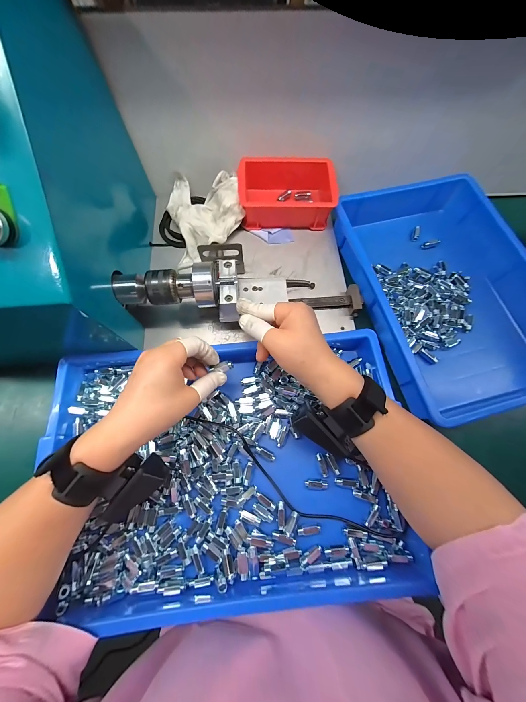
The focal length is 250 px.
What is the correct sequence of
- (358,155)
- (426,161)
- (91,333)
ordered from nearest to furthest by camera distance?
(91,333)
(426,161)
(358,155)

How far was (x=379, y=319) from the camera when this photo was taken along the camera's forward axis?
1.193 ft

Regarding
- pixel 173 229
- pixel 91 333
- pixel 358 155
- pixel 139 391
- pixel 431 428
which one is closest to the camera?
pixel 139 391

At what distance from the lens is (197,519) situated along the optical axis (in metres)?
0.295

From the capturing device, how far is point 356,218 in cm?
43.3

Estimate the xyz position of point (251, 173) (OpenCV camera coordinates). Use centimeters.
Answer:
(-1.9, -29.1, 40.9)

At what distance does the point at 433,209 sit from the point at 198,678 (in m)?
0.703

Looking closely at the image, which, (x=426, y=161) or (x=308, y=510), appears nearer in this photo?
(x=308, y=510)

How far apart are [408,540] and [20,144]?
51.7 cm

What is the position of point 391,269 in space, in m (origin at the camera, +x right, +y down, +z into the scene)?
(0.215, -0.137, 0.417)

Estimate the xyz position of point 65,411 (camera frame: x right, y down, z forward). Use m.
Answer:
(-0.246, 0.076, 0.310)

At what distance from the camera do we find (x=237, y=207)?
0.383m

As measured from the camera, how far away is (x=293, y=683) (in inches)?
8.54

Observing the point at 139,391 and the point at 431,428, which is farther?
the point at 431,428

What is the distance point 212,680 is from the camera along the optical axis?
0.217 metres

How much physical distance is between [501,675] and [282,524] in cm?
18.7

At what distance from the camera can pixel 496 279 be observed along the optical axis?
0.400m

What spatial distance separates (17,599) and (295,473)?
0.280 meters

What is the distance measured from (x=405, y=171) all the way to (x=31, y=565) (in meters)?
0.853

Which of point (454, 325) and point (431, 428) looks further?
point (454, 325)

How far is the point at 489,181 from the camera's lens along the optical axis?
0.466 m

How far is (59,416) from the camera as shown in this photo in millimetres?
304

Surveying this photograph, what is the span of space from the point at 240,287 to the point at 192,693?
399mm
